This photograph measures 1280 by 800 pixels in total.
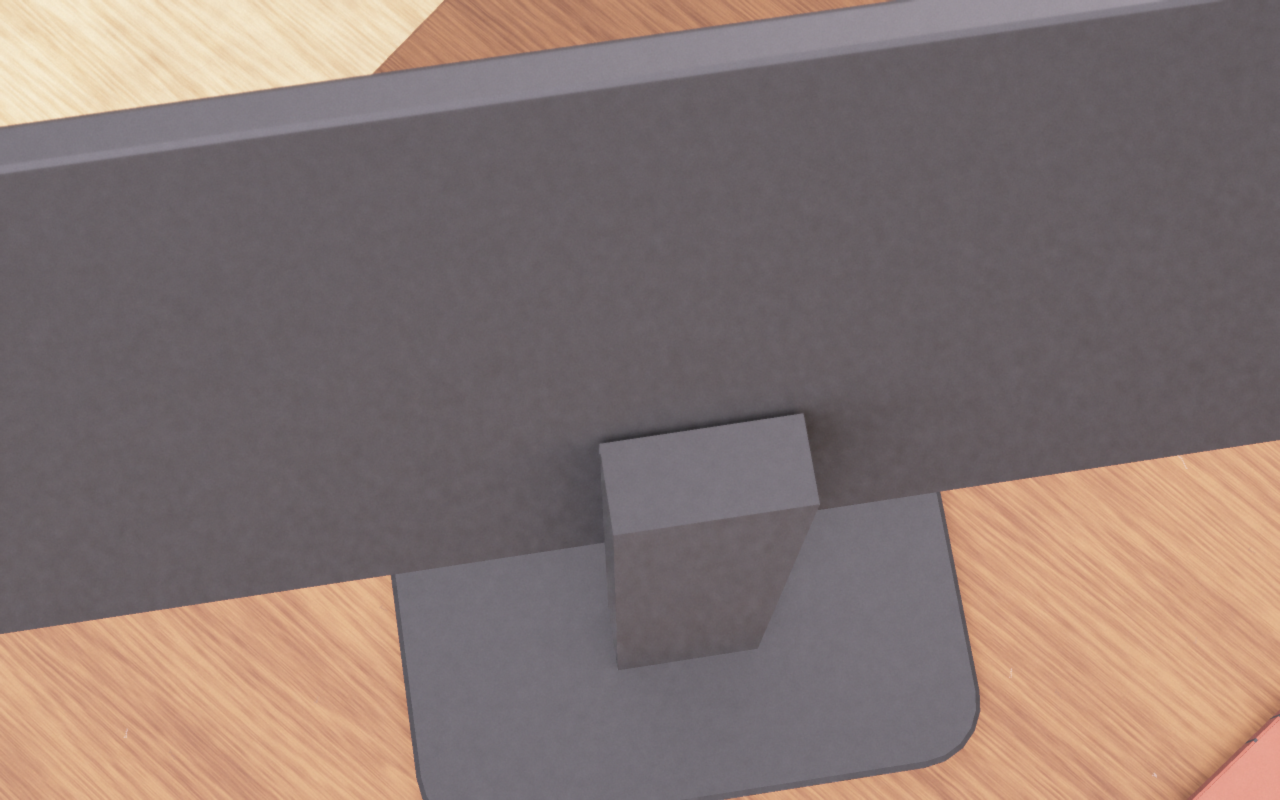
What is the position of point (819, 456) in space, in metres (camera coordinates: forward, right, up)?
(0.616, 0.053, -0.017)

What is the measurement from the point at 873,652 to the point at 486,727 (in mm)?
153

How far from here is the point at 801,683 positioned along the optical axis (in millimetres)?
805

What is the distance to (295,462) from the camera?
20.75 inches

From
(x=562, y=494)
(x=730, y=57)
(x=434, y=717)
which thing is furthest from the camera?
(x=434, y=717)

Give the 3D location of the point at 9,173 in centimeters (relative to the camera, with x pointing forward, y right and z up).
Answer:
(32.6, -9.9, 3.5)

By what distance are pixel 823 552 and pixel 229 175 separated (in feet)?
1.665

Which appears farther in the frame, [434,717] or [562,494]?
[434,717]

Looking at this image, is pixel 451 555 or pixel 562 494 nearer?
pixel 562 494

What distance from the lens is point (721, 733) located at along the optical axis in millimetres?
800

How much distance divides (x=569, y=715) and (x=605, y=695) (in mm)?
16

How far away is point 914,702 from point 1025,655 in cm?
5.1

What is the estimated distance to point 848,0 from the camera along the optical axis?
890 mm

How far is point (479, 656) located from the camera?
80.7 cm

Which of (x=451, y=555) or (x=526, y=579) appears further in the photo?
(x=526, y=579)

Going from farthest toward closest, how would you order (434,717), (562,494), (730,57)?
(434,717) → (562,494) → (730,57)

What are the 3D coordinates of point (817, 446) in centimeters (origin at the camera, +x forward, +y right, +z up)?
(60.2, 5.1, -1.3)

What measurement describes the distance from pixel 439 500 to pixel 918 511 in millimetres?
284

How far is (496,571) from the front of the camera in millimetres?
816

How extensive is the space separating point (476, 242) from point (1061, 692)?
0.490 m

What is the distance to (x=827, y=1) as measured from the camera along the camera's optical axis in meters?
0.890

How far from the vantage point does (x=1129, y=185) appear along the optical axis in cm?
41.7

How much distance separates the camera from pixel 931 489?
27.23 inches
